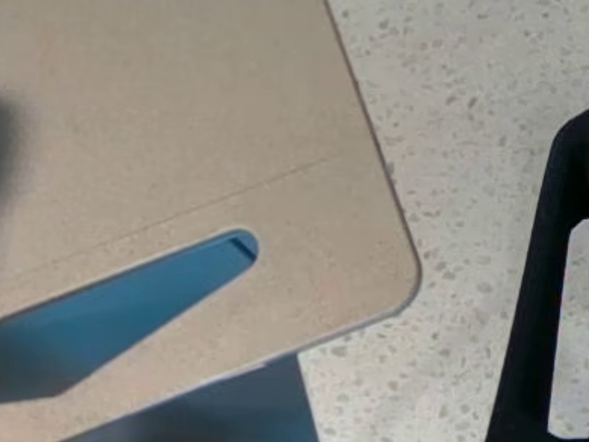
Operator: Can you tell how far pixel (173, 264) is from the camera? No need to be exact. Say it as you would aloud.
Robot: fourteen inches
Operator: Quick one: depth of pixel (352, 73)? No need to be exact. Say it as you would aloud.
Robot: fourteen inches
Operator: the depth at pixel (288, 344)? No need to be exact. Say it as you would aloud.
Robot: thirteen inches
